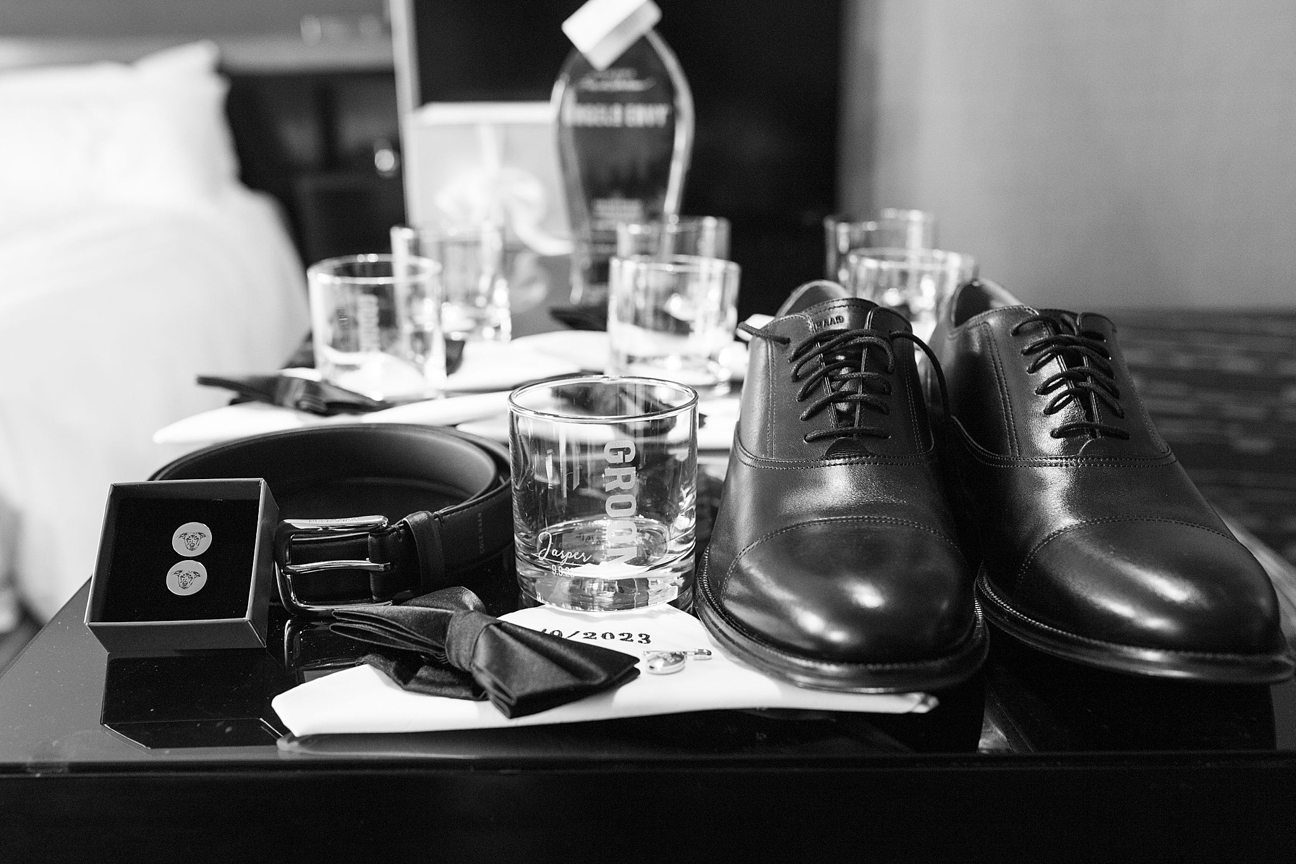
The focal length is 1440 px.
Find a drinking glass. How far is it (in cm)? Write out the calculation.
Pixel: (605, 490)
Edges: (600, 376), (608, 609)
Apparent size = sqrt((608 - 600)**2 + (609 - 376)**2) = 233 px
True size ~ 9.7 cm
Distance = focal length * true size / apparent size = 1440 * 9.7 / 233 = 59.9 cm
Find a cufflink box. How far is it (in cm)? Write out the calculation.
Pixel: (184, 566)
Edges: (87, 626), (276, 507)
Apparent size = sqrt((276 - 87)**2 + (626 - 507)**2) = 223 px
True size ~ 9.0 cm
Distance = focal length * true size / apparent size = 1440 * 9.0 / 223 = 58.1 cm
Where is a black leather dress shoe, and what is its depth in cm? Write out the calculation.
Pixel: (840, 512)
Edges: (813, 283), (859, 690)
Apparent size = sqrt((859 - 813)**2 + (690 - 283)**2) = 410 px
True size ~ 16.5 cm
Distance = focal length * true size / apparent size = 1440 * 16.5 / 410 = 58.0 cm
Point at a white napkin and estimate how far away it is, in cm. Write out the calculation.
Pixel: (630, 700)
Edges: (278, 700), (926, 694)
Apparent size = sqrt((926 - 278)**2 + (700 - 694)**2) = 648 px
True size ~ 23.8 cm
Distance = focal length * true size / apparent size = 1440 * 23.8 / 648 = 52.9 cm
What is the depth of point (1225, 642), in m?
0.525
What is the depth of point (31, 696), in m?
0.558
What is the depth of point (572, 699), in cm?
51.9
